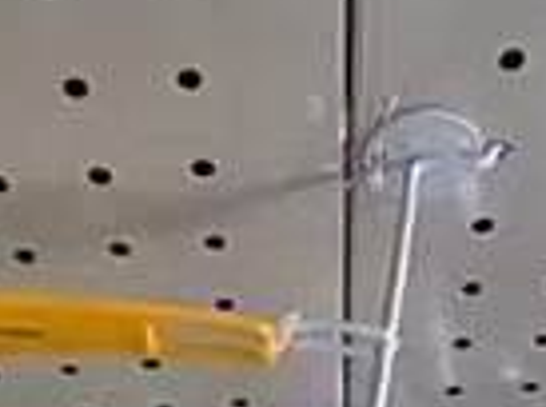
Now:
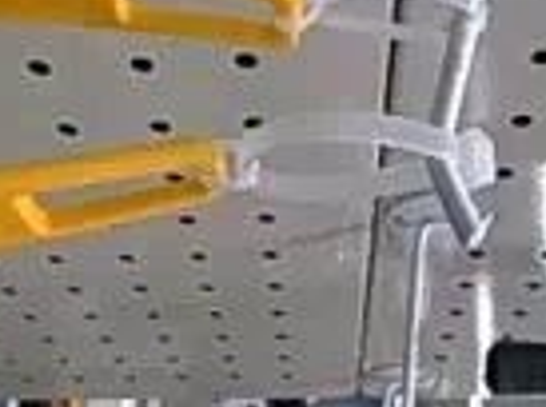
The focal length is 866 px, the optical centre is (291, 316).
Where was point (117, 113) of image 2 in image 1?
[130, 404]
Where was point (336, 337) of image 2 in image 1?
out of view
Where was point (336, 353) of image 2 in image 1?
out of view
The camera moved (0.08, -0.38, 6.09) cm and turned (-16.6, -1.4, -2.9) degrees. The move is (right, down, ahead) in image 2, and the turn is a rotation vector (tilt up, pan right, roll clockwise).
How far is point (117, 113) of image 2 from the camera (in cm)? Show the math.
In image 1: (130, 404)
Lens distortion: small
Without the rotation = (130, 404) rotated by (16.6, 1.4, 2.9) degrees = (152, 143)
Parallax in x = 152 - 117 = 35 px
Pixels from centre = 152 - 291 = -139 px
Depth = (focal length × move right - pixels from centre × move ahead) / parallax = (866 × 0.08 - (-139) × 6.09) / 35 = (69.28 - (-846.51)) / 35 = 915.79 / 35 = 26.2 cm
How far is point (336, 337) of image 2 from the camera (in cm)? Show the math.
In image 1: out of view, so can't triangulate
Depth by eye ≈ 42.8 cm
